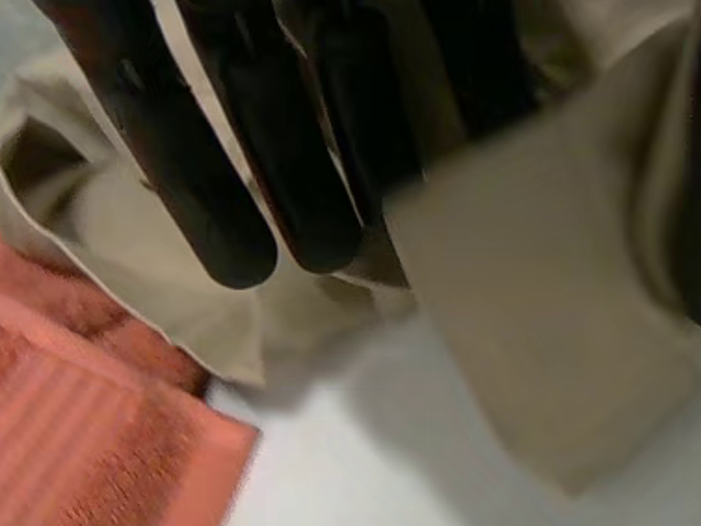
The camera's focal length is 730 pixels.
the spot at (382, 435) vs the spot at (10, 52) farther: The spot at (10, 52).
the spot at (272, 439) camera depth: 21.3 centimeters.
Distance (the spot at (12, 329), the spot at (214, 415)): 6.0 centimeters.
the spot at (196, 474) camera distance: 21.1 centimeters.
the spot at (382, 435) → the spot at (10, 52) length: 46.9 centimeters.
